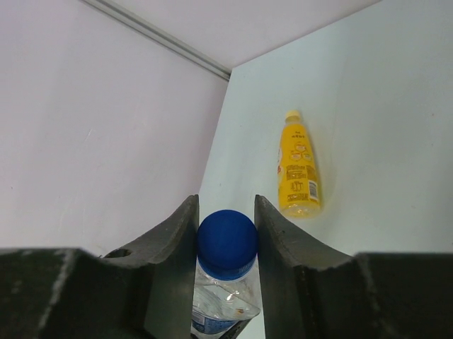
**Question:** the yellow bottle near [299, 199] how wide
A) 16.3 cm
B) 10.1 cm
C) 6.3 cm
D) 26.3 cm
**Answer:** C

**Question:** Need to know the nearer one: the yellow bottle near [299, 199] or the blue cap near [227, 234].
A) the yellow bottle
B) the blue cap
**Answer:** B

